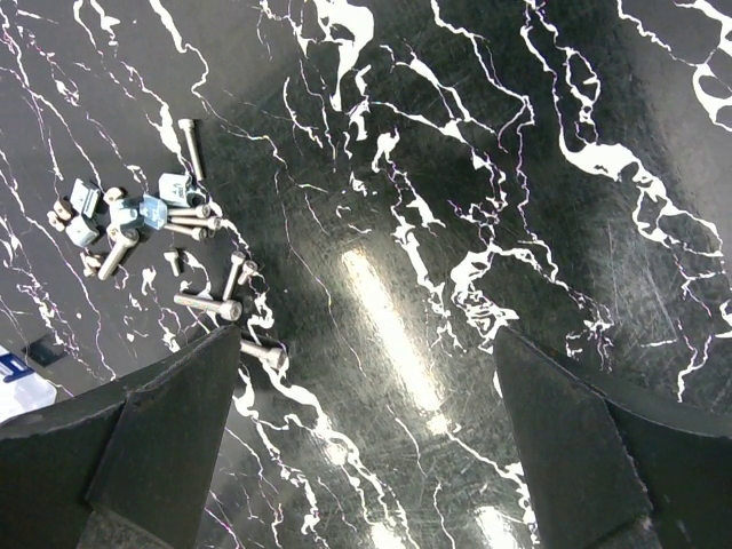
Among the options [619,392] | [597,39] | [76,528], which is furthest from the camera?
[597,39]

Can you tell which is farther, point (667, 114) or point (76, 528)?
point (667, 114)

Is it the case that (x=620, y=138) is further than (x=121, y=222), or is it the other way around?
(x=121, y=222)

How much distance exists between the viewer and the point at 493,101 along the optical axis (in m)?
0.21

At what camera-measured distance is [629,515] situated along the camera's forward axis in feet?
0.24

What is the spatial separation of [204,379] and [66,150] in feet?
0.87

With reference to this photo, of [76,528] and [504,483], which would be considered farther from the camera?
[504,483]

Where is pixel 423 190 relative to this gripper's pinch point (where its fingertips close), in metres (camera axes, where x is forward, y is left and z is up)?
(0.083, -0.029, 0.065)

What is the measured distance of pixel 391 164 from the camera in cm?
23.3

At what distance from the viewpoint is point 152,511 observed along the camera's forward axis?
0.09 m

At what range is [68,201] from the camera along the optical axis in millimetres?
309

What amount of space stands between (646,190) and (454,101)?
0.10m

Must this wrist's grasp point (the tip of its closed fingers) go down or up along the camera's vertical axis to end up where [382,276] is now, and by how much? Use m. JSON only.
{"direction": "up", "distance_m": 0.021}

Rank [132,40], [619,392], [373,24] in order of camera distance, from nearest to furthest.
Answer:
[619,392]
[373,24]
[132,40]

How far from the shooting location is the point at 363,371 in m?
0.28

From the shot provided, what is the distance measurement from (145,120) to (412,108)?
0.545ft

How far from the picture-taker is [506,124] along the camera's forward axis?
21.1 cm

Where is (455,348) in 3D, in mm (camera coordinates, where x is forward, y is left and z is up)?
(252, -48, -39)

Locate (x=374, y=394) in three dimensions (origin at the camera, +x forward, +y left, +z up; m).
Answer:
(0.277, -0.003, -0.071)

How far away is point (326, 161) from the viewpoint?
24.4cm

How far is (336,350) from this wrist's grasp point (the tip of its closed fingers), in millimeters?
131

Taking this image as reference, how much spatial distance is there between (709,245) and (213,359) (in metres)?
0.21

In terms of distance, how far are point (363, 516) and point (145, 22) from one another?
1.115 ft

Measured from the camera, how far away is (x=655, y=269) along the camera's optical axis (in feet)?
0.69

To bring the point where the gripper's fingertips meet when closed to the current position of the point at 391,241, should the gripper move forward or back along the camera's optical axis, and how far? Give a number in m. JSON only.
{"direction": "forward", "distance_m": 0.097}

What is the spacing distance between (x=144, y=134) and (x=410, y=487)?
28.0cm

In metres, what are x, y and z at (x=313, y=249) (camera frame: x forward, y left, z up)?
(0.262, 0.033, 0.017)
